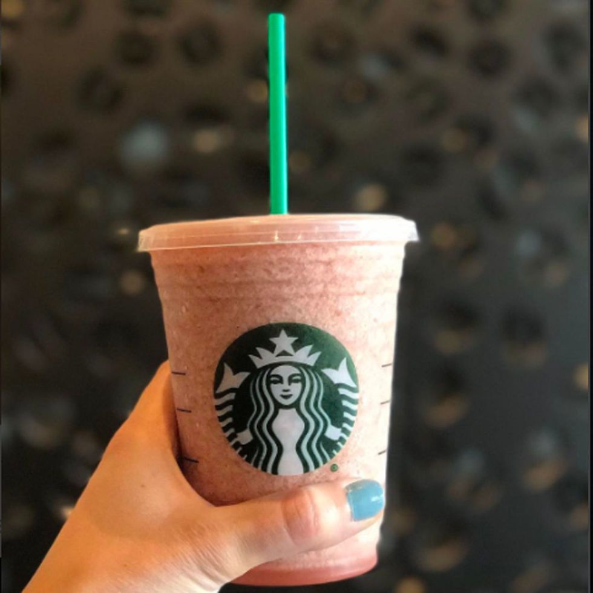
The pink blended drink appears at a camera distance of thirty-six centimetres.
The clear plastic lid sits thirty-five centimetres from the camera.
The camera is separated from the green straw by thirty-seven centimetres.
